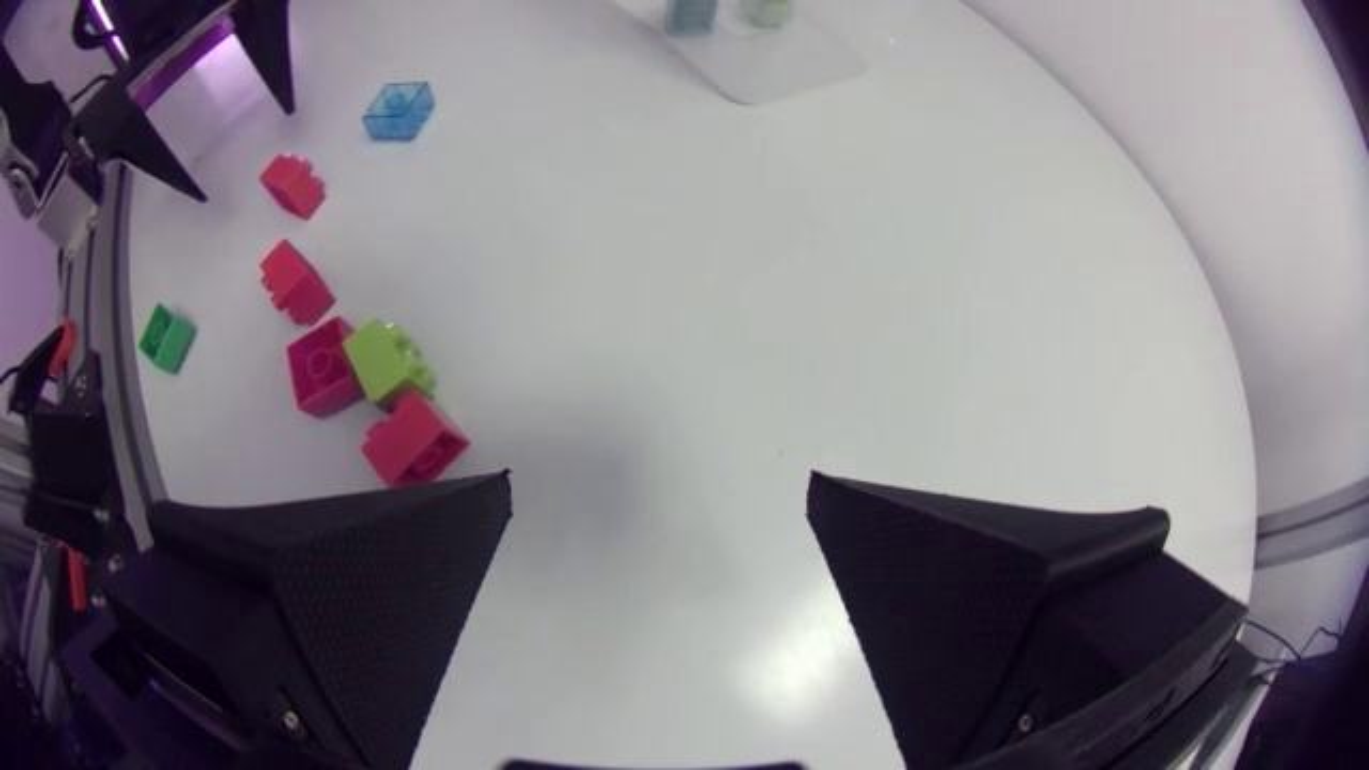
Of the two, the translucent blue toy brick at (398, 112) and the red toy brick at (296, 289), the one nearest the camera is the red toy brick.
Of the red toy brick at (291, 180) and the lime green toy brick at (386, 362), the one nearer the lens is the lime green toy brick.
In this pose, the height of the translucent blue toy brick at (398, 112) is 1 inch.
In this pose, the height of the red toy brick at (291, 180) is 1 inch.
